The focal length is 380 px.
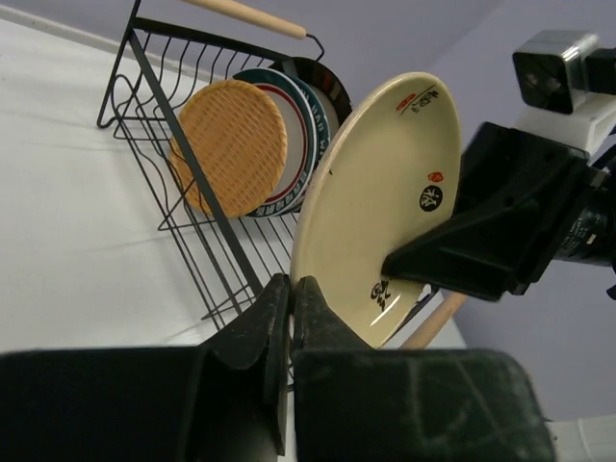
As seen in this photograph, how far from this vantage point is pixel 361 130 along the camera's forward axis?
163mm

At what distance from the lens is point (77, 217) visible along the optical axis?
0.41m

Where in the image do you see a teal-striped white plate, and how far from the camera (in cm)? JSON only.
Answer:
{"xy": [306, 144], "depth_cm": 47.4}

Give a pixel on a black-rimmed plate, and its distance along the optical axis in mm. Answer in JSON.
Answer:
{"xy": [333, 82], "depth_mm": 496}

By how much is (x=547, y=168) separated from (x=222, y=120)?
386mm

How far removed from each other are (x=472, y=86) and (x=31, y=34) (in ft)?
2.72

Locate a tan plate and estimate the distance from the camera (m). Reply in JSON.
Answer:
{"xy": [231, 144], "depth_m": 0.484}

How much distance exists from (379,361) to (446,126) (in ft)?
0.63

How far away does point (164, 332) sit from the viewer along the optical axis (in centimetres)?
41.0

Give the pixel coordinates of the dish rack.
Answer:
[144, 77]

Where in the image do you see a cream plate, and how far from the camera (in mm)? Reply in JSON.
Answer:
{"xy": [385, 192], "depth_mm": 200}

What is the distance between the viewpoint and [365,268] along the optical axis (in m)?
0.21

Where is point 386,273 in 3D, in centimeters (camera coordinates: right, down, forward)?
(4.4, 2.2, 22.2)

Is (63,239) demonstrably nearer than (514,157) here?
No

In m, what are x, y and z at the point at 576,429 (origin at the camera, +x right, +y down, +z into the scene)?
(0.346, 0.252, 0.486)

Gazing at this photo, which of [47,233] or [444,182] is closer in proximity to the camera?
[444,182]

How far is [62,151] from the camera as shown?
1.408 ft

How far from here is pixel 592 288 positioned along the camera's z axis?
0.71 metres

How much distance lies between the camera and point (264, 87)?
48.7 centimetres

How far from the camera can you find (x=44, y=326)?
1.113ft

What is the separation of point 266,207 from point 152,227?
0.479ft

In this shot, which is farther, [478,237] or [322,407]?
[478,237]
